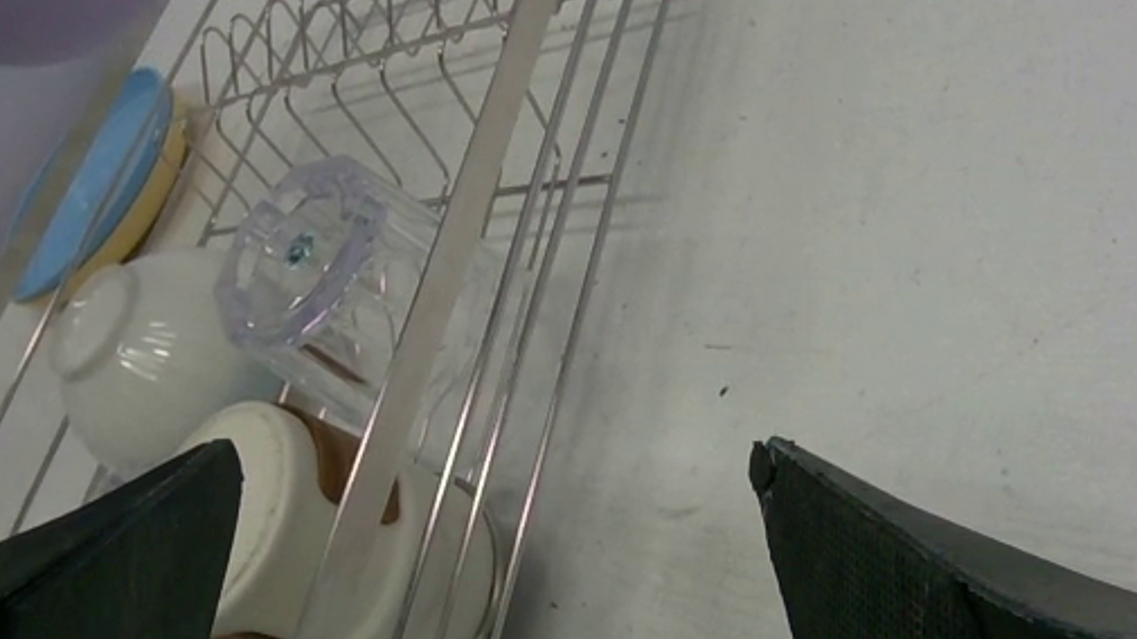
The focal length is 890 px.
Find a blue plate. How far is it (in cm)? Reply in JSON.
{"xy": [154, 120], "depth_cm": 59.8}
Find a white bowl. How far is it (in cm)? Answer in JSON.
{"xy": [145, 356], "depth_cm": 36.6}
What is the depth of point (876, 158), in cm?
29.9
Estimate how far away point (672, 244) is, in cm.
33.4
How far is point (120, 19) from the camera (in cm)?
30.6
